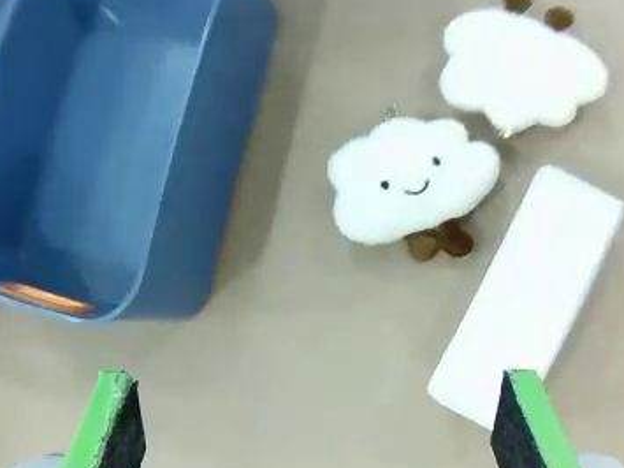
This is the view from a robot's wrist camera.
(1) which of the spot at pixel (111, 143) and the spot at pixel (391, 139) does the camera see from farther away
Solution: The spot at pixel (111, 143)
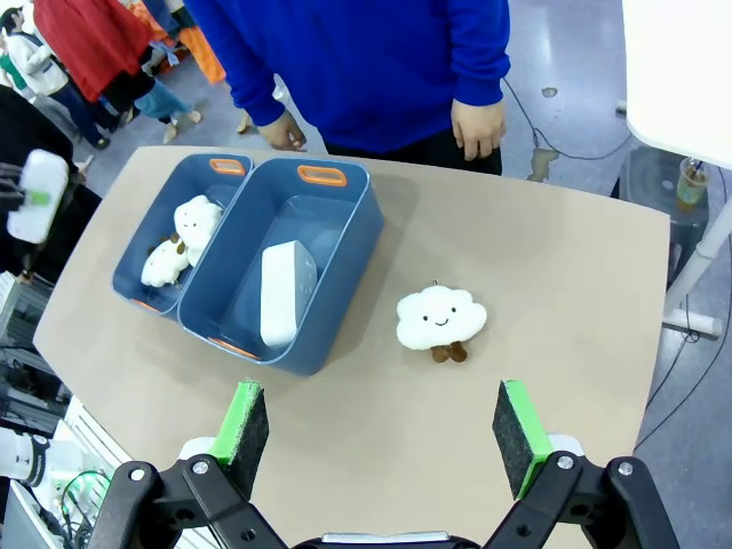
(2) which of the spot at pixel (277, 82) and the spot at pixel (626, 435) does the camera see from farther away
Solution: The spot at pixel (277, 82)
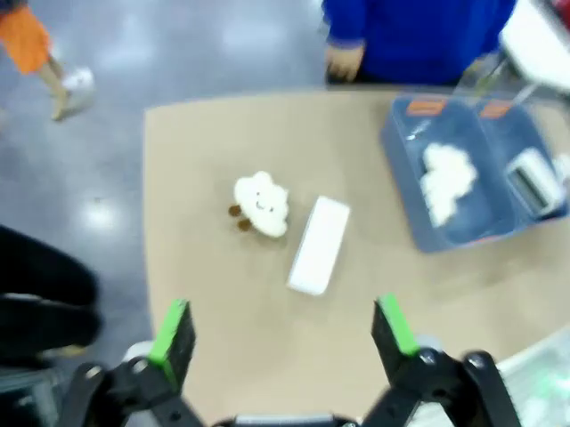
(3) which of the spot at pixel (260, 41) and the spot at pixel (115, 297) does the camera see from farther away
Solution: The spot at pixel (260, 41)
